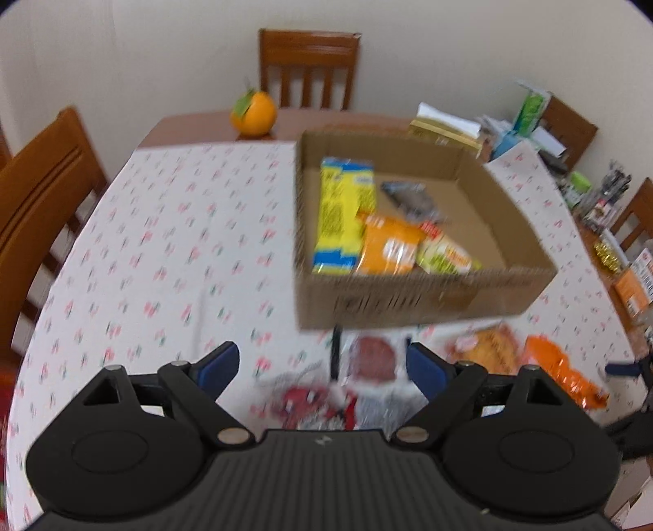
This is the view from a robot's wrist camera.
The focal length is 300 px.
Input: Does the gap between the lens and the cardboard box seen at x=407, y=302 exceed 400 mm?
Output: No
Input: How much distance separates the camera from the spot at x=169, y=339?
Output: Measured from the camera, the spot at x=169, y=339 is 240 mm away.
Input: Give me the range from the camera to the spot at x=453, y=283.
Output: The estimated depth of the spot at x=453, y=283 from the camera is 219 mm.
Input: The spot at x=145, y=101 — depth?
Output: The depth of the spot at x=145, y=101 is 1013 mm.
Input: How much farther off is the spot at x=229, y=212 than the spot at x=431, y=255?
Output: Depth-wise, the spot at x=229, y=212 exceeds the spot at x=431, y=255 by 65 mm.
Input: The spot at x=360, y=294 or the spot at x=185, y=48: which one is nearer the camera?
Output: Between the spot at x=360, y=294 and the spot at x=185, y=48, the one that comes first in depth is the spot at x=360, y=294.
